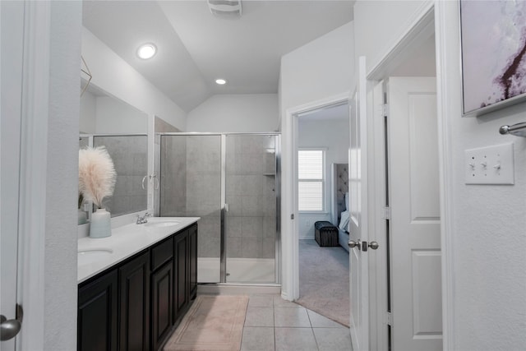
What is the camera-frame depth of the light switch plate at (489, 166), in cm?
68.9
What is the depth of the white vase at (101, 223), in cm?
172.0
